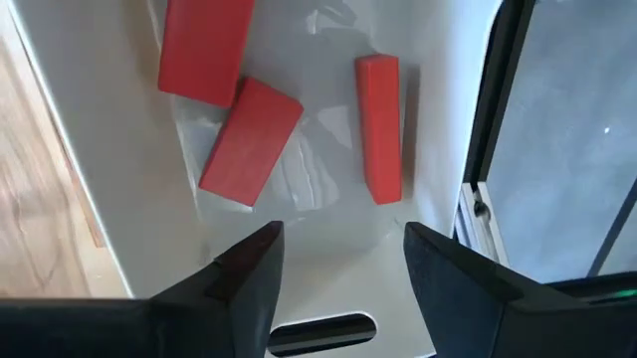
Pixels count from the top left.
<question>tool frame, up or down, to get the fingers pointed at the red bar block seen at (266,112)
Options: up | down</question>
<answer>up</answer>
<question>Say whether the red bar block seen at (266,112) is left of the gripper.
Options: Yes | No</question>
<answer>Yes</answer>
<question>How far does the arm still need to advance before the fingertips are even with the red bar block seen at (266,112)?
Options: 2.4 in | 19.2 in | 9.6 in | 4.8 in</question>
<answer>2.4 in</answer>
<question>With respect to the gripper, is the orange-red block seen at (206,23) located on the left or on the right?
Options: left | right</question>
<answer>left</answer>
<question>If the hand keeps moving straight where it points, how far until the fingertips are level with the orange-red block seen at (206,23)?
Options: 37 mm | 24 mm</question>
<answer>37 mm</answer>
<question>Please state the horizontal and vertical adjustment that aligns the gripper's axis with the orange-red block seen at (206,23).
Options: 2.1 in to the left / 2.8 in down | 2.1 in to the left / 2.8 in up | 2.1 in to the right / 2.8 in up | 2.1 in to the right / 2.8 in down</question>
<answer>2.1 in to the left / 2.8 in up</answer>
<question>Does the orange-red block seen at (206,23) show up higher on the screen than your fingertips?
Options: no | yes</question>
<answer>yes</answer>
